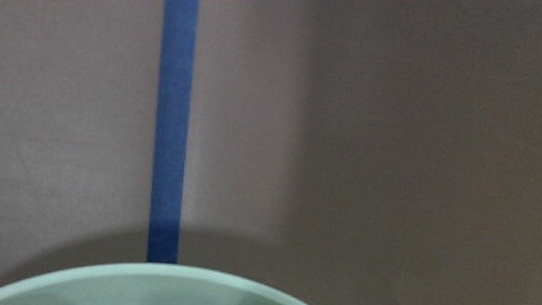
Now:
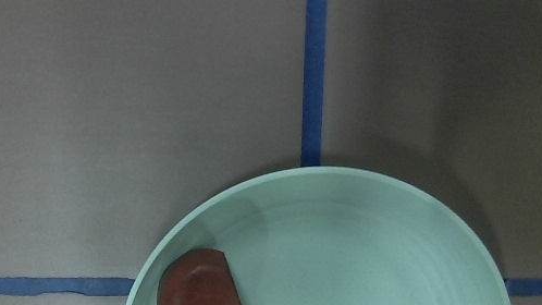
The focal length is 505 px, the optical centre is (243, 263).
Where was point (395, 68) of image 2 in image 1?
[297, 112]
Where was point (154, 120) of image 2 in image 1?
out of view
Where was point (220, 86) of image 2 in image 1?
[22, 109]
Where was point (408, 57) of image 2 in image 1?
[317, 98]
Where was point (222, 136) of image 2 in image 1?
[25, 186]
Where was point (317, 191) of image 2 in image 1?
[162, 289]
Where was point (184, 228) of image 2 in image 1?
out of view
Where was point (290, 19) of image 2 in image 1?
[139, 16]
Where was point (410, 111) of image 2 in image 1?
[315, 177]
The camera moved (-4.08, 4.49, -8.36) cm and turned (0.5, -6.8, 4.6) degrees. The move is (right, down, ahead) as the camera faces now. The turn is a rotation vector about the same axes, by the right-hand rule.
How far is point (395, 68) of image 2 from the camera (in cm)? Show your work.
Match in image 1: (297, 112)
Lens distortion: small
Without the rotation = (297, 112) rotated by (-0.5, 6.8, -4.6) degrees = (346, 108)
Disparity in x = 346 - 395 = -49 px
Pixels from centre = 346 - 243 = 103 px
Depth = (focal length · move right - pixels from centre · move ahead) / disparity = (505 · (-4.08) - 103 · (-8.36)) / (-49) = (-2060.4 - (-861.08)) / (-49) = -1199.32 / (-49) = 24.5 cm
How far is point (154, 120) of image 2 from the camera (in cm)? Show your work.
Match in image 1: out of view, so can't triangulate
Depth ≈ 24.8 cm
